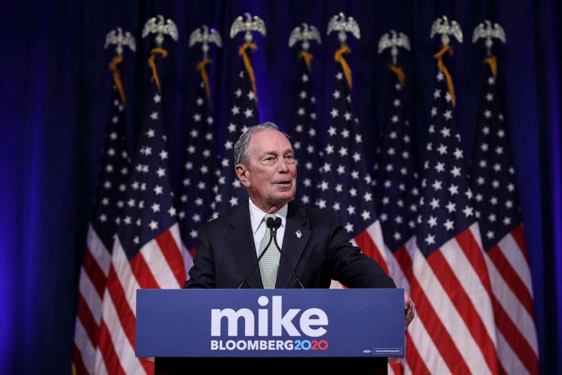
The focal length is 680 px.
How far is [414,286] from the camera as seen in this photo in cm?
516

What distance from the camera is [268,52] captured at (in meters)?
6.14

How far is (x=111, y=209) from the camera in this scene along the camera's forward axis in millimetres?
5750

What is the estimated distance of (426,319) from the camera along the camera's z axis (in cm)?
505

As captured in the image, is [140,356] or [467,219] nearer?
[140,356]

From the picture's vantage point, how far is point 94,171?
6.01 m

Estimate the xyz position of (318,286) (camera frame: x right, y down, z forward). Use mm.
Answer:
(144, 378, 2602)

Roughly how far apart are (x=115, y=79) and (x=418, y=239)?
2832 mm

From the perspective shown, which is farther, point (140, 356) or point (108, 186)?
point (108, 186)

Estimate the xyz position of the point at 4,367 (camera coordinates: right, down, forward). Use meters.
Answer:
(-2.28, 1.48, 5.61)

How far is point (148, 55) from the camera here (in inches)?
235

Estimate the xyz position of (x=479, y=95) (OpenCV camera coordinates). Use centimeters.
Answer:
(174, -81, 597)

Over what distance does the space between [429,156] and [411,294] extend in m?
1.10

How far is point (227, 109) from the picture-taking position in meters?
5.96

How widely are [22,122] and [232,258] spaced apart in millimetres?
4020

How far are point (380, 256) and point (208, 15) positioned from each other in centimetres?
272

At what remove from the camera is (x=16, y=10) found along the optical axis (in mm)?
6047

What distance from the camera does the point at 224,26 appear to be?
20.0ft

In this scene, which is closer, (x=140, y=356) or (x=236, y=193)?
(x=140, y=356)

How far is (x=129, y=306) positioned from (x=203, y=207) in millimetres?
1042

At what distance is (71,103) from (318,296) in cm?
463
